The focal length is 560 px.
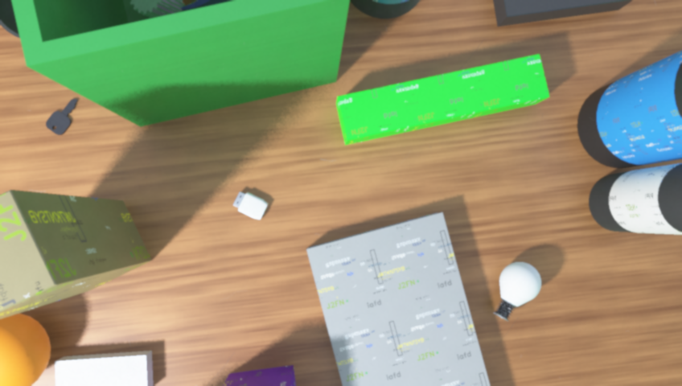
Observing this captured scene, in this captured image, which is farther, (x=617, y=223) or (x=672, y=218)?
(x=617, y=223)

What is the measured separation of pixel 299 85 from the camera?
54.3cm

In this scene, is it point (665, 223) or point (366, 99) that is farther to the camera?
point (366, 99)

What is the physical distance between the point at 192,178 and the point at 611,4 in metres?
0.453

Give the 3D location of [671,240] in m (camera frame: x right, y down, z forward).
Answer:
(0.340, 0.049, 0.574)

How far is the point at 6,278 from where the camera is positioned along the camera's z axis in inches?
13.45

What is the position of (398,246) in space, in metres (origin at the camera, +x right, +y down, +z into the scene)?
(0.055, 0.051, 0.535)

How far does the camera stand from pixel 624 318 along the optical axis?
0.568 metres

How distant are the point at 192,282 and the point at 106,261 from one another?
0.405 ft

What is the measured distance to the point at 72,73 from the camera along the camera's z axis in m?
0.364

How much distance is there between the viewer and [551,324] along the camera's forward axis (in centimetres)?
56.4

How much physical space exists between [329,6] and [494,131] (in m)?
0.277

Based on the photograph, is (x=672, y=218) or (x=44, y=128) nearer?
(x=672, y=218)

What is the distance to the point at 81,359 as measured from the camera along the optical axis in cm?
52.2

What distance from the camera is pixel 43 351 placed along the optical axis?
50.1cm

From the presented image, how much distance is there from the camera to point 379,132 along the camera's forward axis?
1.732ft

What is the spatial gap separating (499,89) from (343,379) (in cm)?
31.4

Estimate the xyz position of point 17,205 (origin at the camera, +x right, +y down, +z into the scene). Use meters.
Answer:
(-0.200, 0.008, 0.344)

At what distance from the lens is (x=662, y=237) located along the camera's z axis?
57.4 cm

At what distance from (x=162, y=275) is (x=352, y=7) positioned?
0.329 meters

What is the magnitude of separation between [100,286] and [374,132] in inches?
12.01
